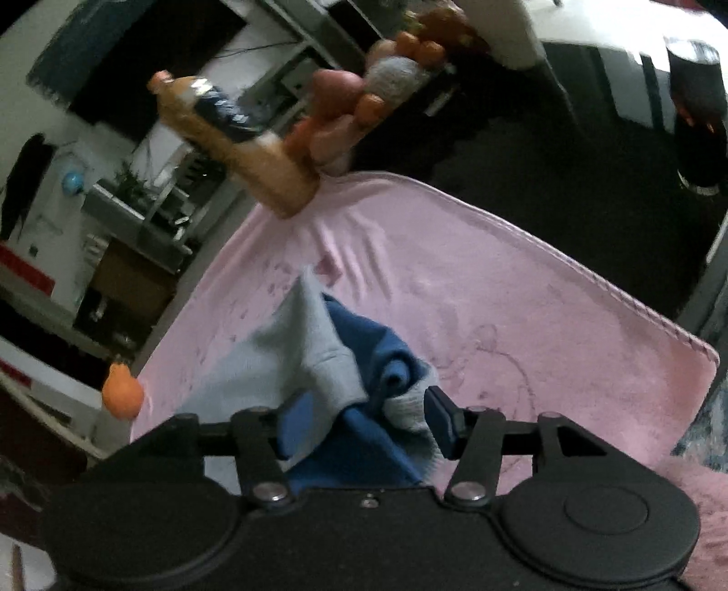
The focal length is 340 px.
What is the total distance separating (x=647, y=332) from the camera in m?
0.13

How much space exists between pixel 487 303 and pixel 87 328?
2841 millimetres

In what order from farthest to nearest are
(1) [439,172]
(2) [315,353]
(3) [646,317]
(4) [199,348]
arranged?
(4) [199,348] > (1) [439,172] > (2) [315,353] > (3) [646,317]

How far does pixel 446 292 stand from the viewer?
232mm

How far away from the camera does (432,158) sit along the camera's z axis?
12.56 inches

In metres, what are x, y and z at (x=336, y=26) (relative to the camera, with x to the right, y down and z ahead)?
(-0.231, -1.858, 1.574)

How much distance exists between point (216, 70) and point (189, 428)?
245.5cm

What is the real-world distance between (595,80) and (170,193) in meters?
2.40

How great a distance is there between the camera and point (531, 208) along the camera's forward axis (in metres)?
0.22

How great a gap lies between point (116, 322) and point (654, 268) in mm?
2801

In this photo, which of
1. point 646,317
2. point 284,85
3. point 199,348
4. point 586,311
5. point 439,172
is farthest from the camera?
point 284,85

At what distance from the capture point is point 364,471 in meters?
0.17

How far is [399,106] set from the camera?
35.6cm

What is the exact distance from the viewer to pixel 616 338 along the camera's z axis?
14.2cm

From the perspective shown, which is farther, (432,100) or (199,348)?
(199,348)

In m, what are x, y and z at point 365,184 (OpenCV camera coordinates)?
(-0.007, -0.146, 0.361)

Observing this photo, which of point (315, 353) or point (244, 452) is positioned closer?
point (244, 452)

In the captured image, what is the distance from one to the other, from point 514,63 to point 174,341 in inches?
27.80

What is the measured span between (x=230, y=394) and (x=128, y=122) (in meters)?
2.38

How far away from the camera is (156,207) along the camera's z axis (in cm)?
186.3

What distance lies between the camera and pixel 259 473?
6.1cm

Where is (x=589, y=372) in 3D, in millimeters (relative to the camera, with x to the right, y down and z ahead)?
(112, 30, 146)

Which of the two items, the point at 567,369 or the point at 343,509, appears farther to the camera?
the point at 567,369
